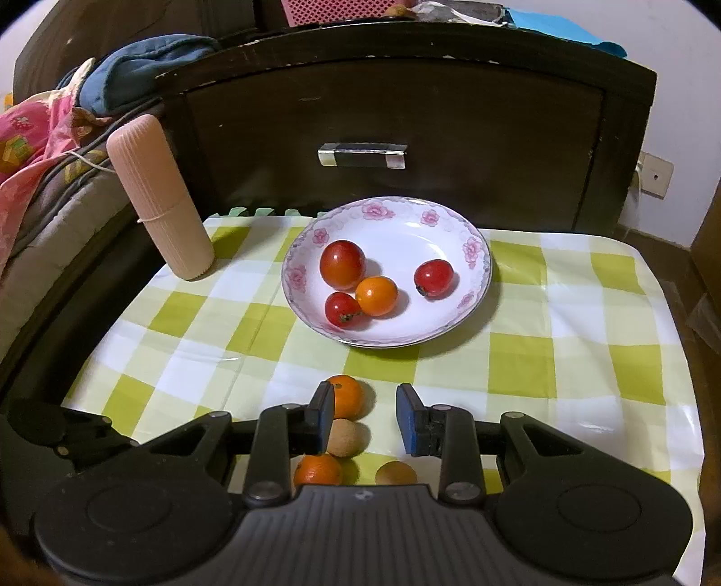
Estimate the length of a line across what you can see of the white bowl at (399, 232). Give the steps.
True size ≈ 18.3 cm
Opposite edges: (281, 272), (490, 272)
Apparent size = 490 − 281 = 209 px
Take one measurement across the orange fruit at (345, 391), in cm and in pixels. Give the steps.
True size ≈ 3.2 cm
Opposite edges: (343, 374), (350, 418)
Apparent size = √((350 − 343)² + (418 − 374)²) = 45 px
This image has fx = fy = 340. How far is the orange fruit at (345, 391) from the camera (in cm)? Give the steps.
Distance from the camera = focal length × true size ÷ apparent size = 340 × 3.2 ÷ 45 = 24.2 cm
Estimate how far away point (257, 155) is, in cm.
36.5
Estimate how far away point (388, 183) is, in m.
0.345
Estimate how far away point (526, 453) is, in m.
0.067
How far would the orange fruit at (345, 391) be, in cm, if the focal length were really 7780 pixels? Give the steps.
Distance from the camera = focal length × true size ÷ apparent size = 7780 × 3.2 ÷ 45 = 553.2 cm
